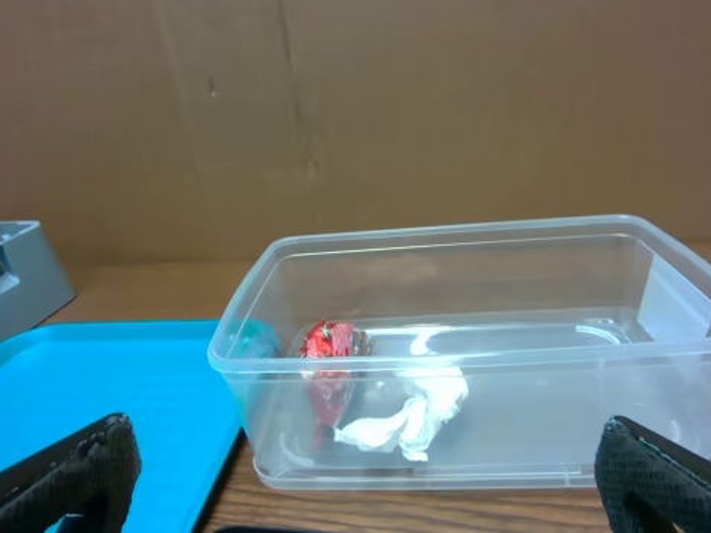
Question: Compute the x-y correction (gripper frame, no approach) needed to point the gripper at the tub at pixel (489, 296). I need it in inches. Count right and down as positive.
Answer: [+4.4, +5.5]

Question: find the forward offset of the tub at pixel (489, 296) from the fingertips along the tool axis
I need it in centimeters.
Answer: 31.9

